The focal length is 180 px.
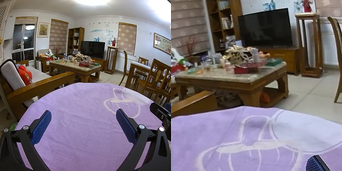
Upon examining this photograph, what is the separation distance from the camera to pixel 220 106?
2.119 meters

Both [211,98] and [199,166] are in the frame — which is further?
[211,98]

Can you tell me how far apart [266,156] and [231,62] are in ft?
6.789

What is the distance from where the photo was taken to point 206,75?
2091 millimetres

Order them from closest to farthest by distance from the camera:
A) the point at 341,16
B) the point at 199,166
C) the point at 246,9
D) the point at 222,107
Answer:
the point at 199,166
the point at 222,107
the point at 341,16
the point at 246,9

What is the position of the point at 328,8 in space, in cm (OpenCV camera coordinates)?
(141.8, -150.0, 311.0)

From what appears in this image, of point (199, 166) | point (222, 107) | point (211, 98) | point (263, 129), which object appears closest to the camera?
point (199, 166)

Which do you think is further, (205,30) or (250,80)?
(205,30)

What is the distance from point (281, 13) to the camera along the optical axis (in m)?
3.284

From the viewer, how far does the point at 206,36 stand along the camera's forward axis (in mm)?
4326

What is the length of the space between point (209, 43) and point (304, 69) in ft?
8.016

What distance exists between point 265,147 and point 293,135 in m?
0.053

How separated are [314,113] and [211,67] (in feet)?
4.723

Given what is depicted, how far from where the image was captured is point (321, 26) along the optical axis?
10.564ft

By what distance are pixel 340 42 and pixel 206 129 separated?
1988mm

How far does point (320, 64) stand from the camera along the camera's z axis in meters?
3.183

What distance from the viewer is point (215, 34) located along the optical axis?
14.614 ft

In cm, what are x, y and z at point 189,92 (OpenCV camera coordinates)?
(-98.1, 9.1, 255.8)

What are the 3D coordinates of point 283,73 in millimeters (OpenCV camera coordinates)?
(335, -150, 2265)

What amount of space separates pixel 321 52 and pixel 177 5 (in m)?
3.216

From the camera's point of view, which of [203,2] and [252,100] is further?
[203,2]

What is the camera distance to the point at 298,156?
0.802 feet

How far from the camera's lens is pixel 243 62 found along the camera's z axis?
2145mm
